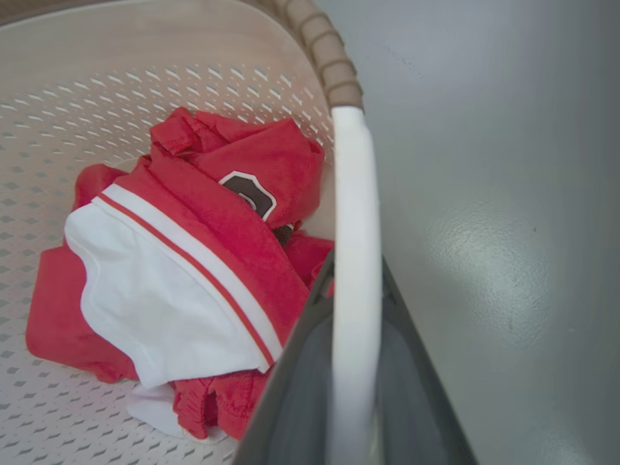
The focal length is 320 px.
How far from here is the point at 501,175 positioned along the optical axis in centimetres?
21.4

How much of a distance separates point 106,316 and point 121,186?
8.2 cm

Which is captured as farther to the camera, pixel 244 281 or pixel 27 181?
pixel 27 181

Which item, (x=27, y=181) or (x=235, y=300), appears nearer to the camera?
(x=235, y=300)

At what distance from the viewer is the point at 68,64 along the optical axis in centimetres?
18.8

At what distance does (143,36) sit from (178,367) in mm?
184

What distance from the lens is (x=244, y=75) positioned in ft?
0.58

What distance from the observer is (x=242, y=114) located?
8.04 inches

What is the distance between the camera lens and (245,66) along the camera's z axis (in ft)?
0.56

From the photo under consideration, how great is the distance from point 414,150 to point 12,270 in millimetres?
314

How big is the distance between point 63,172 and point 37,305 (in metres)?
0.10

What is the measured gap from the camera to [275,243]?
0.637ft

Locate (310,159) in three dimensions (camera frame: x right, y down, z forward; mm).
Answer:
(1, -45, 196)

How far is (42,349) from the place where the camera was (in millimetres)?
228

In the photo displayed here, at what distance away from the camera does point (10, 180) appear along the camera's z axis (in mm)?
242

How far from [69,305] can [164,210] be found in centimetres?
10.3

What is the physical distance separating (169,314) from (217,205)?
0.229ft

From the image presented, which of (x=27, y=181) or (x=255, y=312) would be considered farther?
(x=27, y=181)

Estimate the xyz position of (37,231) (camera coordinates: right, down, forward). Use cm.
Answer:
(-21.2, -0.1, 26.1)

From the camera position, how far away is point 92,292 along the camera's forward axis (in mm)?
207

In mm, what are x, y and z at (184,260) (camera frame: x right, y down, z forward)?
(-68, 15, 181)
